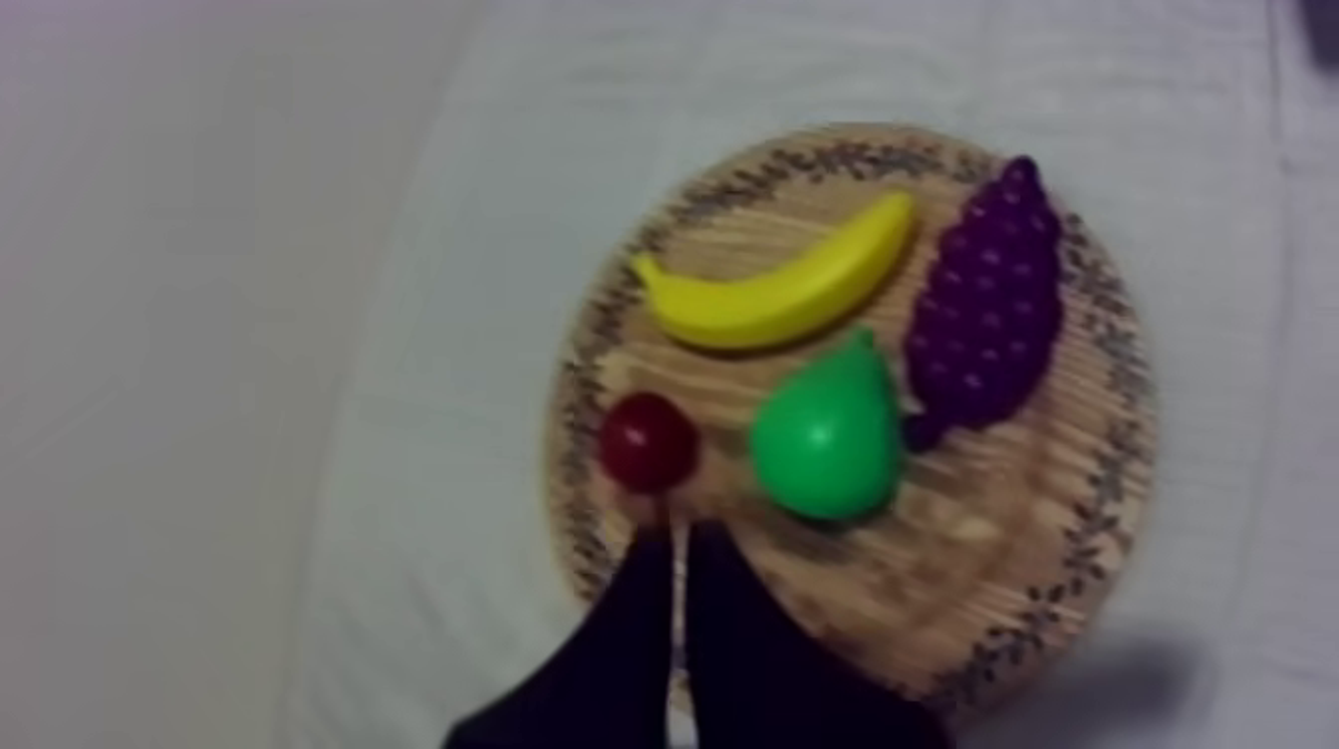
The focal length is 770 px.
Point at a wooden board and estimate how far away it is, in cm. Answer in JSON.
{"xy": [1007, 546], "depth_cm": 32.7}
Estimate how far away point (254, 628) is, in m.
0.525
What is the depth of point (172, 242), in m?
0.443
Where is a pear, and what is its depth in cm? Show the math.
Pixel: (825, 437)
Endpoints: (797, 371), (866, 515)
Apparent size = sqrt((866 - 797)^2 + (515 - 371)^2) = 160 px
Physical size: about 7.1 cm
Distance = focal length * physical size / apparent size = 770 * 7.1 / 160 = 34.2 cm
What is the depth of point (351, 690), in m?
0.510
